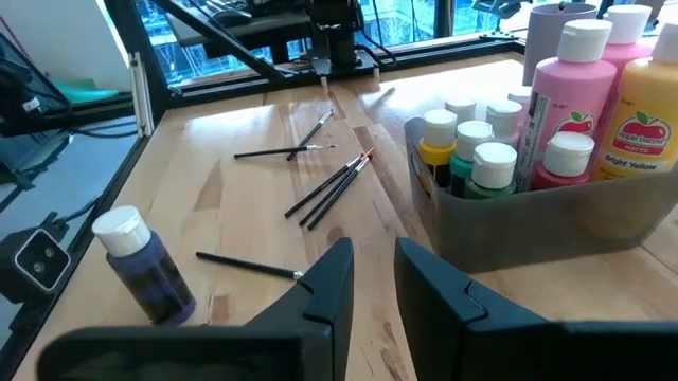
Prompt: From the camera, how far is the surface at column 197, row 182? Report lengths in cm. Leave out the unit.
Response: 43.3

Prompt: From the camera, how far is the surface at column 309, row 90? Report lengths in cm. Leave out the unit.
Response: 66.2

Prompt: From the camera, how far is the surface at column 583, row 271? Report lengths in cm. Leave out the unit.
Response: 27.0

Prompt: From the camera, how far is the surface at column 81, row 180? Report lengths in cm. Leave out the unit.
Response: 219.0

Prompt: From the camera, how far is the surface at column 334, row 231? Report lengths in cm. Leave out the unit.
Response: 33.6

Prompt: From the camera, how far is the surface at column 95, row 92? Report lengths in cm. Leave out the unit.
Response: 309.6

